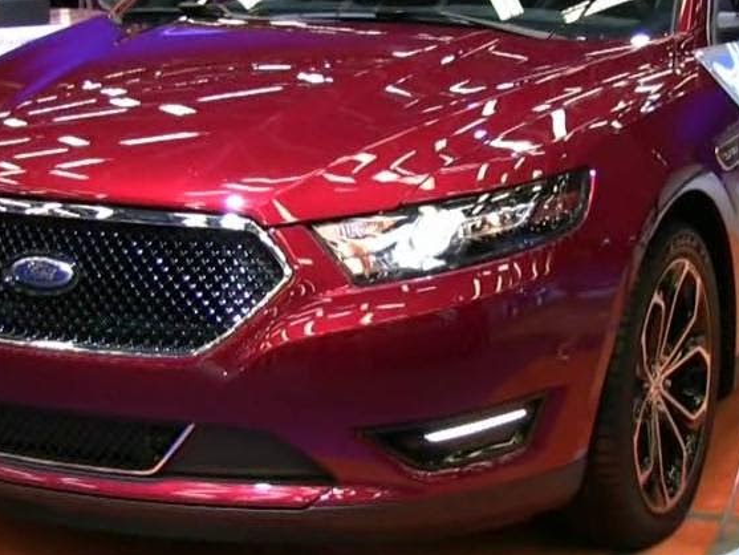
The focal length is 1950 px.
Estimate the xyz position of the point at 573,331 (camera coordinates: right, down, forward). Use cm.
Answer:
(38, 10, 365)

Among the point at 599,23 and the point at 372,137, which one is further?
the point at 599,23

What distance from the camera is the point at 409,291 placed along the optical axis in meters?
3.50

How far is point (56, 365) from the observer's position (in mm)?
3609

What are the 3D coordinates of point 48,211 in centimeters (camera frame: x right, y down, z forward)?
(-60, -12, 367)

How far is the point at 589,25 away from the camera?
441cm

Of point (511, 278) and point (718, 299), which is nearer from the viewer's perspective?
point (511, 278)

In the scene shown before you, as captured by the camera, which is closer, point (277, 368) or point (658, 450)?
point (277, 368)

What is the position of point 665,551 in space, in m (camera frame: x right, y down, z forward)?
(0.63, 0.58, 4.16)

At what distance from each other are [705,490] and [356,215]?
1.44 metres

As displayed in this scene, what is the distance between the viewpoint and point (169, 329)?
3.56 metres

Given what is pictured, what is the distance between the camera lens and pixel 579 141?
3797 mm

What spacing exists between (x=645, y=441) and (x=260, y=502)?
0.90 m

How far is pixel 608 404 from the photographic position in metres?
3.84

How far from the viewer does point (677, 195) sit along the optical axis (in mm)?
4010

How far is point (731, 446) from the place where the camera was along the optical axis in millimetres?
4908

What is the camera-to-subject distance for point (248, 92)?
4025mm

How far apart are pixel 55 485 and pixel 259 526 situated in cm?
41

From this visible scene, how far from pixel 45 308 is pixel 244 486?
0.50 metres

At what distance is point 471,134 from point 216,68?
73 centimetres

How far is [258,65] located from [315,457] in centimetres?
104
